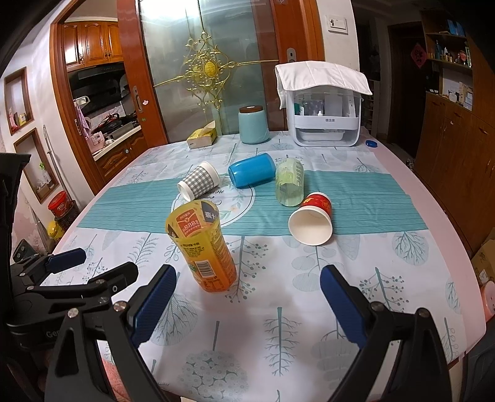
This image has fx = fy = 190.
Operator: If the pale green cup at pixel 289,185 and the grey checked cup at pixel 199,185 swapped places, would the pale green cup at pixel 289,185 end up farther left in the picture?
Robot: Yes
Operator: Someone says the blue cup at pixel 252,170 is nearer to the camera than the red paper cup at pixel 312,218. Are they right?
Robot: No
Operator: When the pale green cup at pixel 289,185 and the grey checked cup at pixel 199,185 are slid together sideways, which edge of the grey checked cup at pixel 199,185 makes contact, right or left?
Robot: Right
